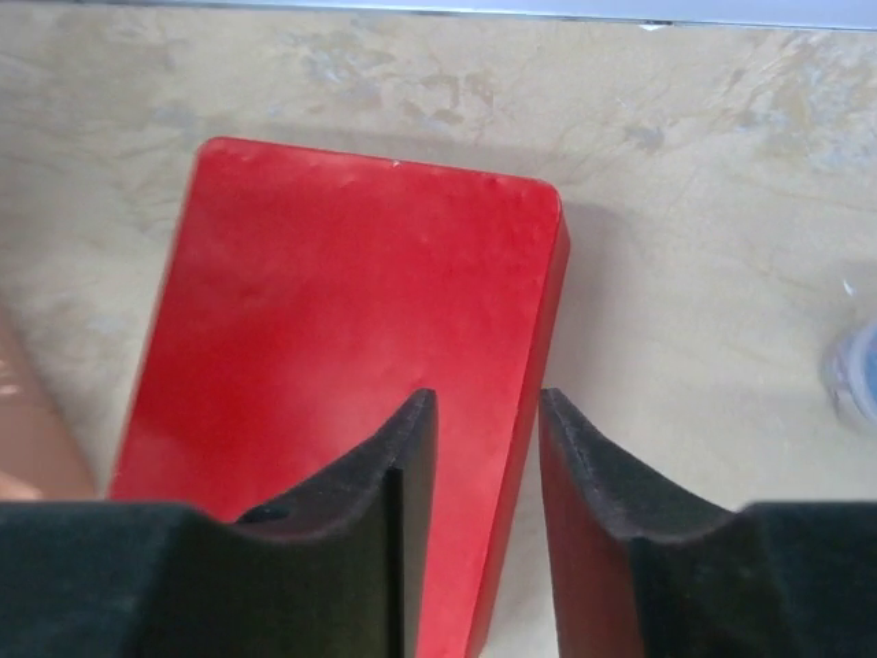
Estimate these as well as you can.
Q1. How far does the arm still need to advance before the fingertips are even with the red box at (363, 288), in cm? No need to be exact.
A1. Estimated 12 centimeters.

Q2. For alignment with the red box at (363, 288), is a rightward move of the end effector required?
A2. no

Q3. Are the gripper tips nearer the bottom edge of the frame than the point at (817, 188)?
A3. Yes.

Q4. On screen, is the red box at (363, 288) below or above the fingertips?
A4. The red box at (363, 288) appears above the fingertips in the 2D image.

